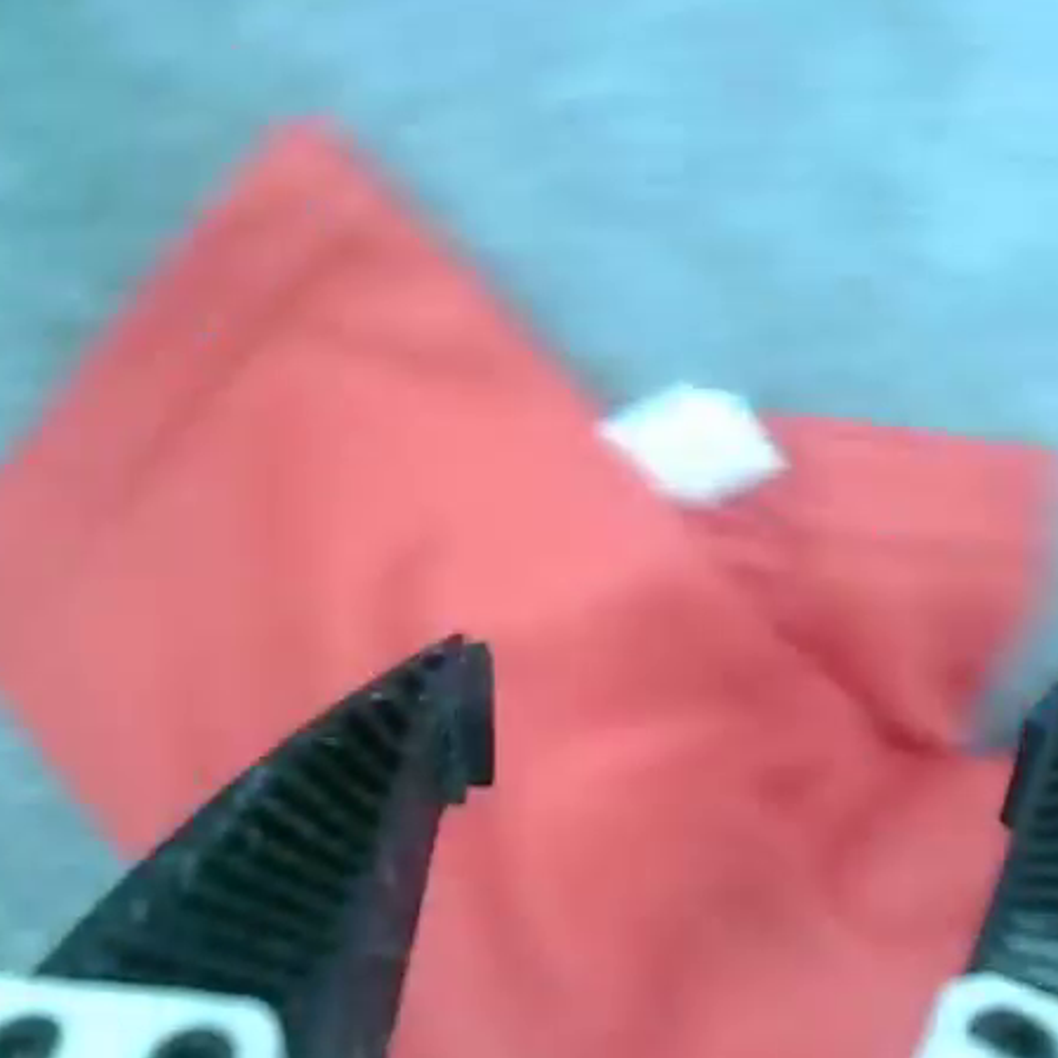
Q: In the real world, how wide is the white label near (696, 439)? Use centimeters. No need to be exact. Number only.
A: 2
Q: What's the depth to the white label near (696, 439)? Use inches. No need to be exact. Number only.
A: 7
